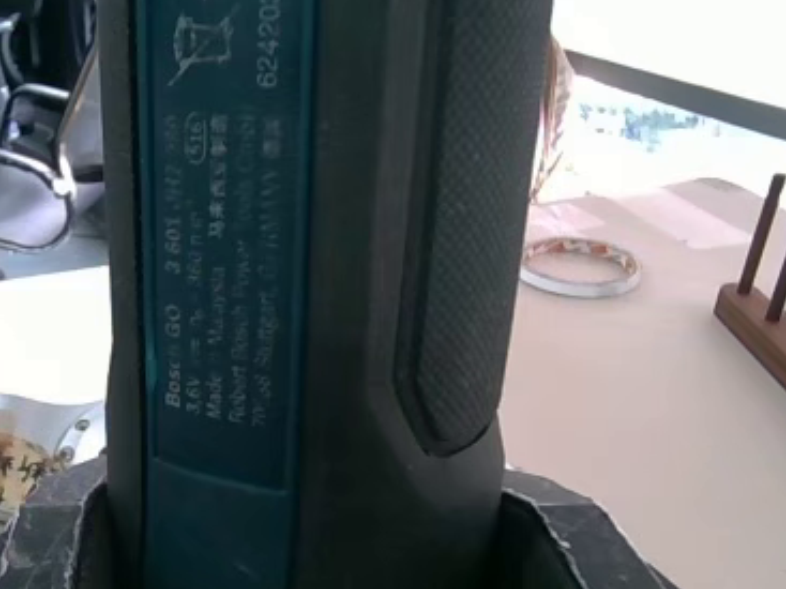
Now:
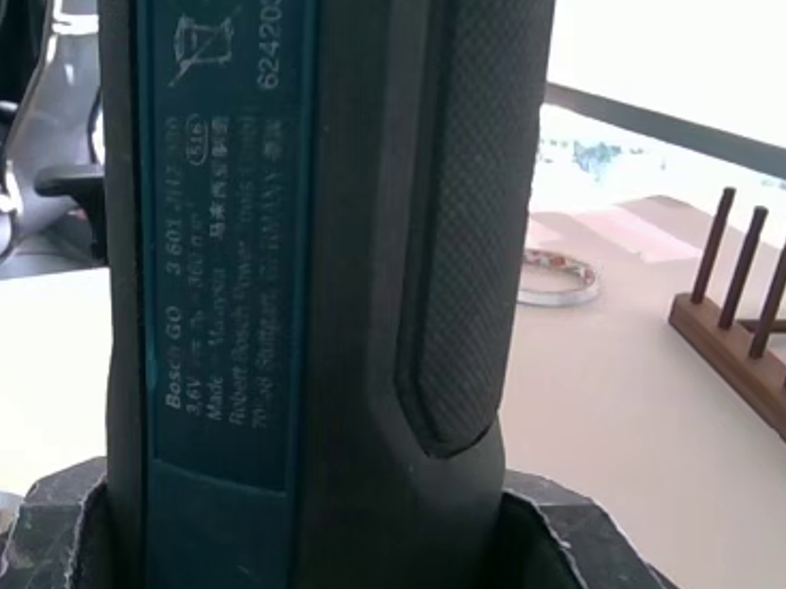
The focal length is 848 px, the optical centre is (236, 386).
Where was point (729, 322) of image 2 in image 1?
[777, 314]
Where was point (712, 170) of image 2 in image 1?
[766, 146]
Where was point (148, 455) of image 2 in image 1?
on the gripper
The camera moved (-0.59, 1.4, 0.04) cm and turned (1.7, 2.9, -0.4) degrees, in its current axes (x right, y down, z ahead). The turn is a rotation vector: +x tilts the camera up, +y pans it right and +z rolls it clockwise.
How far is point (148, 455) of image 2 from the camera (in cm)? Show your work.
Match in image 1: it moves with the camera, so can't triangulate
Depth by eye ≈ 7.1 cm
